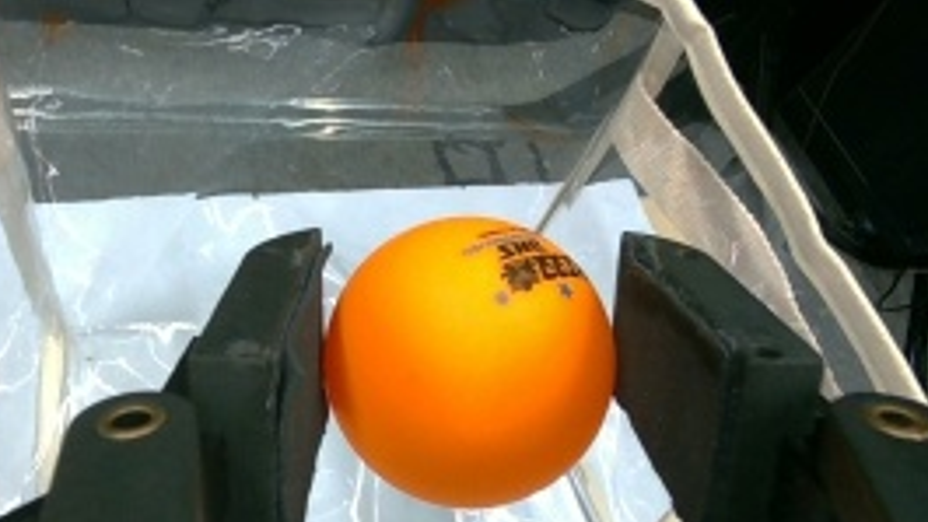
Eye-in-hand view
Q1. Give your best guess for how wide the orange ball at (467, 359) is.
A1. ~3.3 centimetres

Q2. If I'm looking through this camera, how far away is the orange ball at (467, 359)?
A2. ~7.8 centimetres

